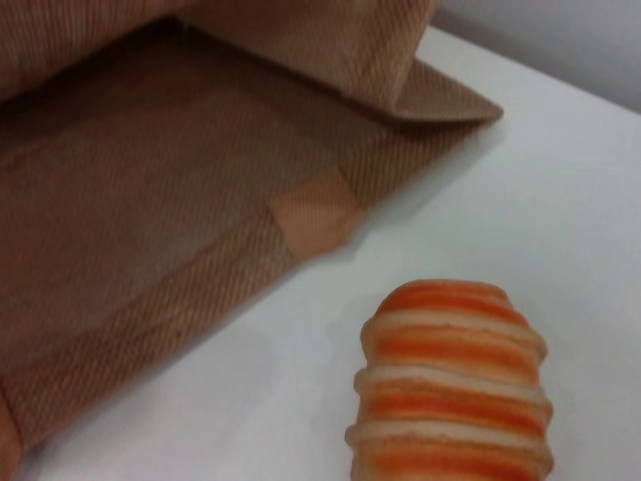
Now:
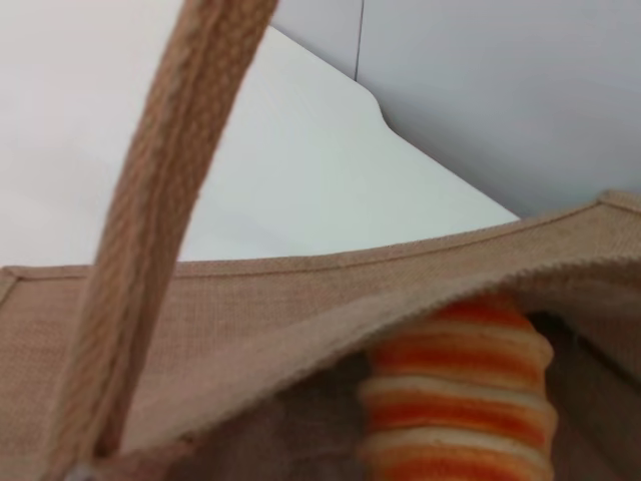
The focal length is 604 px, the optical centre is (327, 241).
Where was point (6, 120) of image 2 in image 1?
out of view
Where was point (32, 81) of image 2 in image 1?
out of view
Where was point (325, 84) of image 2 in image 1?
out of view
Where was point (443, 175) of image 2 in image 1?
out of view
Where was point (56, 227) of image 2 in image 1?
out of view
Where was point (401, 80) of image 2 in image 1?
out of view
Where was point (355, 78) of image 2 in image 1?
out of view
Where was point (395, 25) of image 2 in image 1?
out of view
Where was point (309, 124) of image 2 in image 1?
out of view
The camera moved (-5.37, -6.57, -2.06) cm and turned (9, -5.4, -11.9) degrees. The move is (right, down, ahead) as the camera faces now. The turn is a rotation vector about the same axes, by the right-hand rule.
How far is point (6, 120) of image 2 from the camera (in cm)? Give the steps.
In image 1: out of view, so can't triangulate
Depth ≈ 48.0 cm
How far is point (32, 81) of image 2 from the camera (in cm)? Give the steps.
In image 1: out of view, so can't triangulate
Depth ≈ 52.5 cm
